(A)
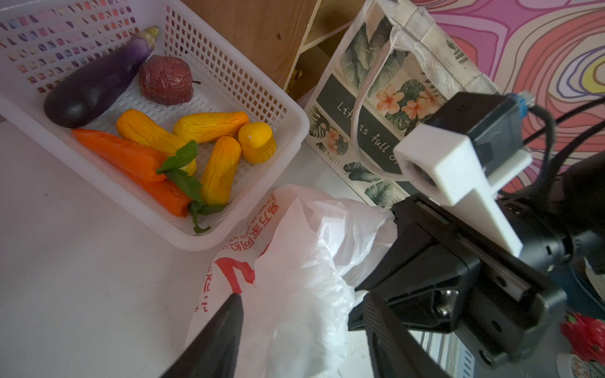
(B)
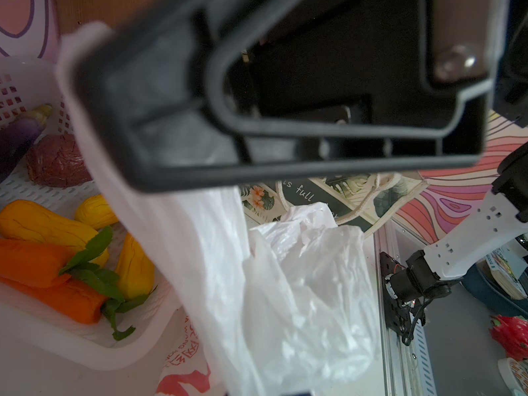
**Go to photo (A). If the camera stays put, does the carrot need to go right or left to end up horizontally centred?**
Right

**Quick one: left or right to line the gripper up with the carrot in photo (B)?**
Left

